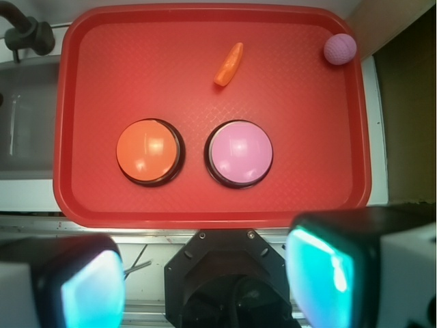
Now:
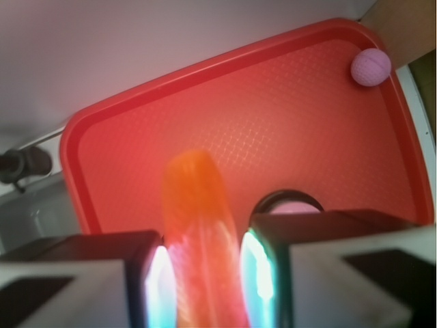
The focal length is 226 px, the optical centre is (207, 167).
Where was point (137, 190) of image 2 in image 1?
[119, 86]
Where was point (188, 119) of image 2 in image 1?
[183, 43]
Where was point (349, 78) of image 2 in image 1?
[322, 55]
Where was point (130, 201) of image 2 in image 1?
[109, 94]
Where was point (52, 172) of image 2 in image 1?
[51, 54]
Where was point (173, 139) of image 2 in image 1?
[165, 54]
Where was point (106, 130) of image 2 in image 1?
[112, 32]
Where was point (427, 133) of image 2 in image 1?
[379, 123]
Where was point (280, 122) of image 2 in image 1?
[257, 70]
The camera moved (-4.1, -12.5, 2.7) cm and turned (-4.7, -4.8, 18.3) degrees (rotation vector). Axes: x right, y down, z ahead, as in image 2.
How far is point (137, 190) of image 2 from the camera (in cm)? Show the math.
Same point in image 1: (119, 86)
Lens distortion: small
Corrected for the turn = (119, 86) rotated by (4.7, 4.8, -18.3) degrees = (114, 97)
Shift in y = 97 − 190 = -93 px
Pixels from centre = 97 − 167 = -70 px
Depth = (focal length × move down − pixels from centre × move ahead) / shift = (226 × (-12.5) − (-70) × 2.7) / (-93) = (-2825 − (-189)) / (-93) = -2636 / (-93) = 28.3 cm
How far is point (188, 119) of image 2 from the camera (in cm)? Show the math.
Same point in image 1: (183, 43)
Lens distortion: small
Corrected for the turn = (183, 43) rotated by (4.7, 4.8, -18.3) degrees = (159, 31)
Shift in y = 31 − 119 = -88 px
Pixels from centre = 31 − 167 = -136 px
Depth = (focal length × move down − pixels from centre × move ahead) / shift = (226 × (-12.5) − (-136) × 2.7) / (-88) = (-2825 − (-367.2)) / (-88) = -2457.8 / (-88) = 27.9 cm
